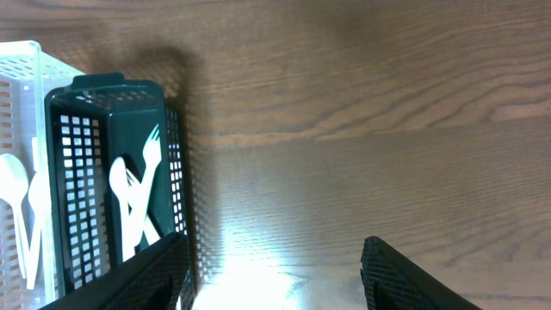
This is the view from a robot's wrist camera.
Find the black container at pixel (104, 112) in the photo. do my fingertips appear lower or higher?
The fingertips are lower in the photo.
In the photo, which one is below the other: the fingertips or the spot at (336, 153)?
In the photo, the fingertips are below the spot at (336, 153).
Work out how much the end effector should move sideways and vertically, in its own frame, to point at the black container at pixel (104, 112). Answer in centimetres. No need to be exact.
It's 22 centimeters left and 3 centimeters down in the gripper's frame.
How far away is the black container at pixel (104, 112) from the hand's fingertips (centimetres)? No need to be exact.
Around 35 centimeters, I'd say.
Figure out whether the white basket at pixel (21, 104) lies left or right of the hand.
Left, I think.
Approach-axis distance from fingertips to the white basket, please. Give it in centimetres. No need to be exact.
Around 29 centimeters to go.
